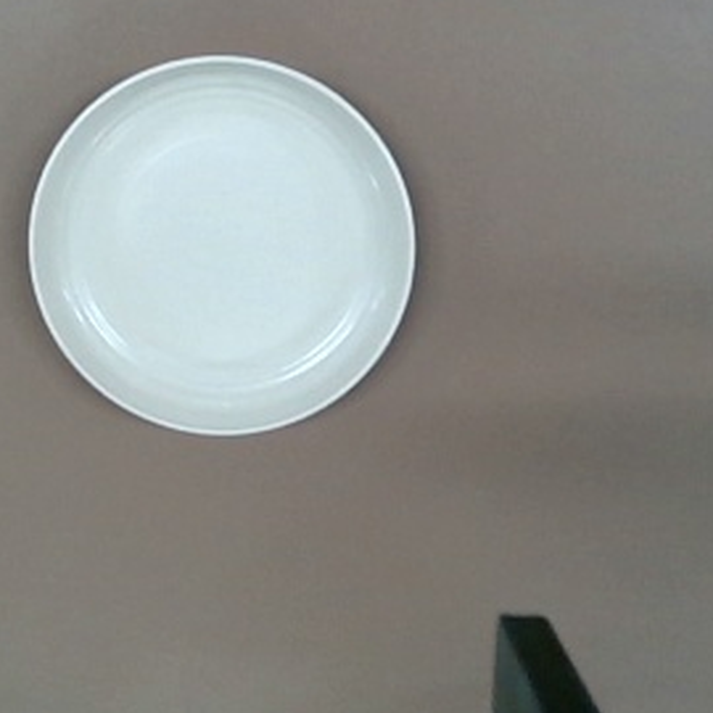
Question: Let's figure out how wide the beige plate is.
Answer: 20 centimeters

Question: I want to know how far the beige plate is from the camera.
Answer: 54 centimeters

